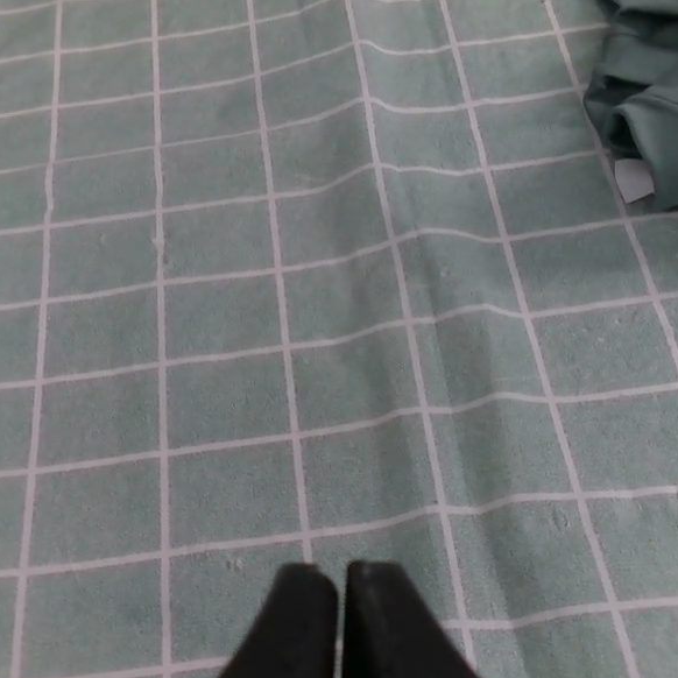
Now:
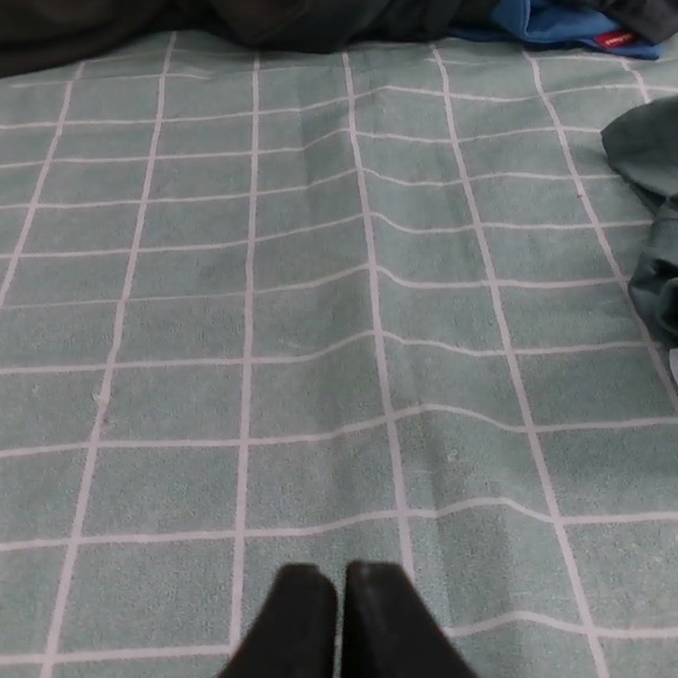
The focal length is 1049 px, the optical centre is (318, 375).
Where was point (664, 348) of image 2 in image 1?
[612, 156]
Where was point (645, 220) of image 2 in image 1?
[600, 24]
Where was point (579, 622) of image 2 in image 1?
[542, 394]
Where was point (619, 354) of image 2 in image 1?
[575, 164]
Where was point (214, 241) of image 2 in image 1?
[225, 77]
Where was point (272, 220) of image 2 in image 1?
[272, 51]
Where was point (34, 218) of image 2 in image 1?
[61, 65]
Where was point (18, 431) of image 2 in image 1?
[97, 276]
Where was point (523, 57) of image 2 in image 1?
out of view
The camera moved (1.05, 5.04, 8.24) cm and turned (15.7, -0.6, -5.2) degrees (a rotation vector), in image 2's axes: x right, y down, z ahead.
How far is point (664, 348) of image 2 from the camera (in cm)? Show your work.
Same point in image 1: (612, 156)
Lens distortion: small
Without the rotation = (612, 156) rotated by (-15.7, 0.6, 5.2) degrees = (625, 474)
Disparity in y = 474 - 348 = 126 px
Pixels from centre = 474 - 375 = 99 px
Depth = (focal length * move down - pixels from centre * move ahead) / disparity = (1049 * 5.04 - 99 * 8.24) / 126 = (5286.96 - 815.76) / 126 = 4471.2 / 126 = 35.5 cm
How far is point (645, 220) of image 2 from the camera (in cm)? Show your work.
Same point in image 1: (600, 24)
Lens distortion: small
Without the rotation = (600, 24) rotated by (-15.7, 0.6, 5.2) degrees = (615, 349)
Disparity in y = 349 - 220 = 129 px
Pixels from centre = 349 - 375 = -26 px
Depth = (focal length * move down - pixels from centre * move ahead) / disparity = (1049 * 5.04 - (-26) * 8.24) / 129 = (5286.96 - (-214.24)) / 129 = 5501.2 / 129 = 42.6 cm
